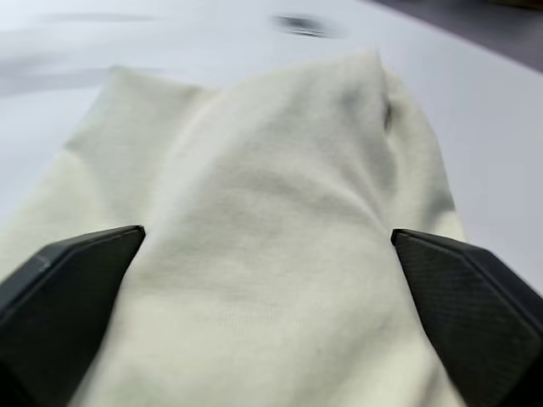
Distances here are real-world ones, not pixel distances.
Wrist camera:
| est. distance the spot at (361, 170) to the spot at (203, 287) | 0.078 metres. |
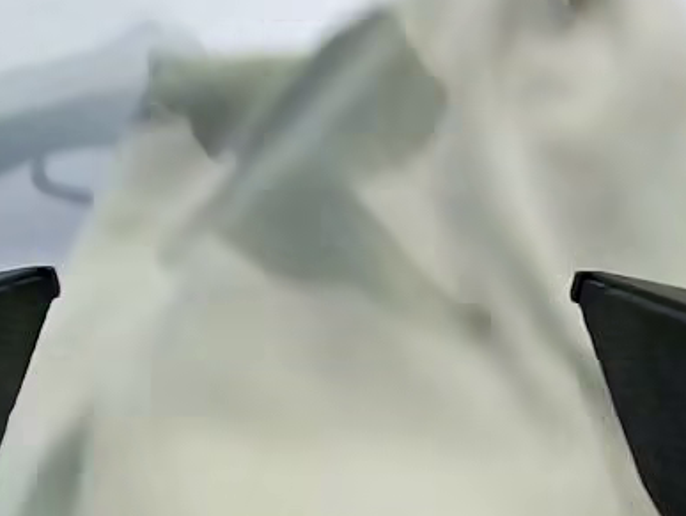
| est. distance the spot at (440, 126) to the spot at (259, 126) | 0.059 metres. |
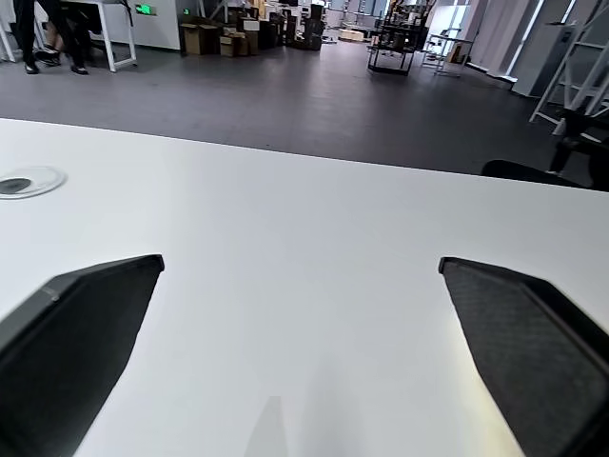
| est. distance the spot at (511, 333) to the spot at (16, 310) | 0.103 metres. |
